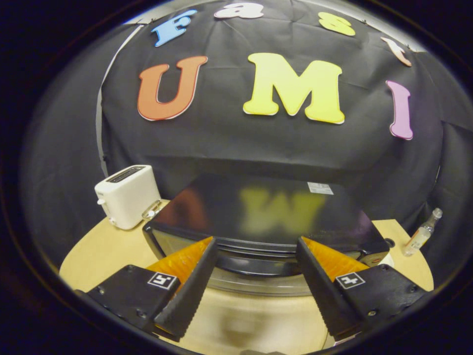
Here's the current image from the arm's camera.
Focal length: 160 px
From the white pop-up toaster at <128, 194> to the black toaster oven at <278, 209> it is 41.5 centimetres.
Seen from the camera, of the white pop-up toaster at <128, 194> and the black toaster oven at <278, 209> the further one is the white pop-up toaster.
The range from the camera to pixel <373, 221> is 39.7 centimetres.
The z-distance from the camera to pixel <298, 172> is 51.0 centimetres.
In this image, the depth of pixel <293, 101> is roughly 44.8 centimetres.
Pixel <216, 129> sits 51.4 centimetres from the camera.
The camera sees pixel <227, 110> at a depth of 48.9 centimetres.
